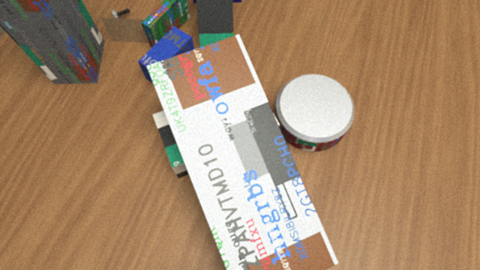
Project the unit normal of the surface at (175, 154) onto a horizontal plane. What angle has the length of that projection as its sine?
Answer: 0 degrees.
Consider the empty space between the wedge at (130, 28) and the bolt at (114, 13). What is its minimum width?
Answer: 0.004 metres.
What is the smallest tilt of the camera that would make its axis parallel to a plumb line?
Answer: 24 degrees.
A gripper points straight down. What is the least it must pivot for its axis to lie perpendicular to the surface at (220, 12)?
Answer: 58 degrees.
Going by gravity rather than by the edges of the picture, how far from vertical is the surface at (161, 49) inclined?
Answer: 90 degrees.
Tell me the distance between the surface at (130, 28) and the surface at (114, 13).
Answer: 0.048 metres.
